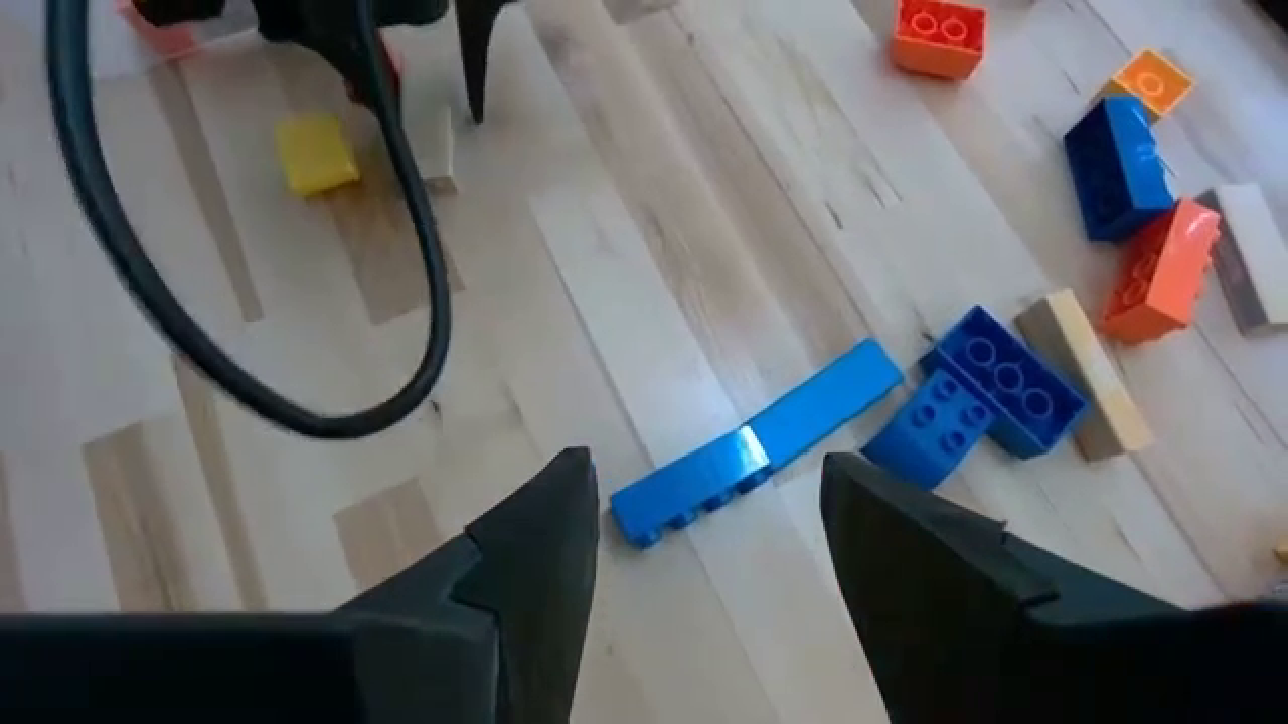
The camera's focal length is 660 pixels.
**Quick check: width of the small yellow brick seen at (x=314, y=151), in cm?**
3.0 cm

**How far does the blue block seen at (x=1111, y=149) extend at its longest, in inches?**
2.7 in

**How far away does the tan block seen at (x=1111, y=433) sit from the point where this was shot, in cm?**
28.0 cm

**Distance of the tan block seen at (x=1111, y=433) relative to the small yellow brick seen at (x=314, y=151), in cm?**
38.2 cm

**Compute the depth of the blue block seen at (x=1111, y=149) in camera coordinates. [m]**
0.319 m

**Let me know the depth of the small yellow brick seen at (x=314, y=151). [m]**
0.308 m

